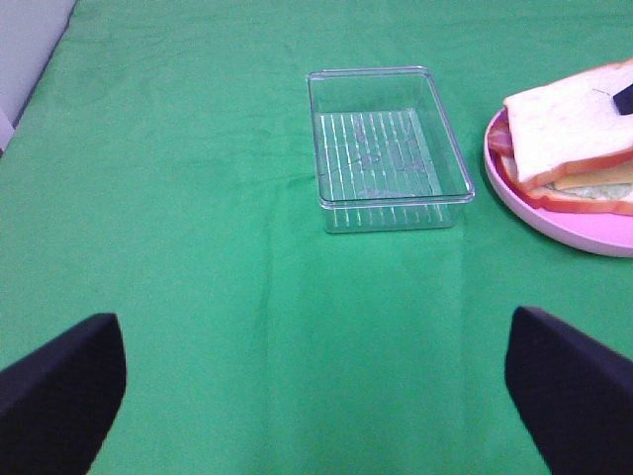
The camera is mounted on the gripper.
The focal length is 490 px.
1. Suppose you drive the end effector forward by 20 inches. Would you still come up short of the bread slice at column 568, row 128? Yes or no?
No.
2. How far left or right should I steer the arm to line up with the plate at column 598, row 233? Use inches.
10.2 inches right.
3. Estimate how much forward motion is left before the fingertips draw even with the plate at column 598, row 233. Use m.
~0.302 metres.
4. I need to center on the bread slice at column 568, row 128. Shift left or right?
Right.
